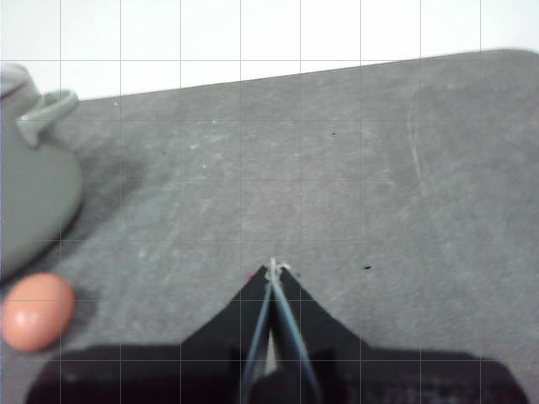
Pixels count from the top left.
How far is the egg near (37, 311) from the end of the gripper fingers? ~0.201m.
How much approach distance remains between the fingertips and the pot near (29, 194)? ~0.174m.
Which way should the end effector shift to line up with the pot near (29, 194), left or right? Left.
